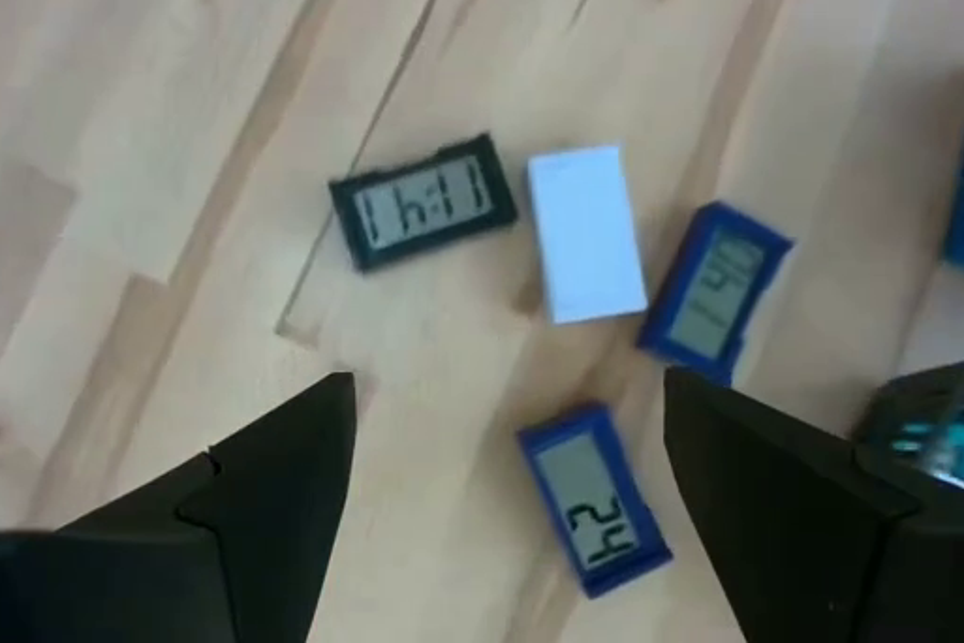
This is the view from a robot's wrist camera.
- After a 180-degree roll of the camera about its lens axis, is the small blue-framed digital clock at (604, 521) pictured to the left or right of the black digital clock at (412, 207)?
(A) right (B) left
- B
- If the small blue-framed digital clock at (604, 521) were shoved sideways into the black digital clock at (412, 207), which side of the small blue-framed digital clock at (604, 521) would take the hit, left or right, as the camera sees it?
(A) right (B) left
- B
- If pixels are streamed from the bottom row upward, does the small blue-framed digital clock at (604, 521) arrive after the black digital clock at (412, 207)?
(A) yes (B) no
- B
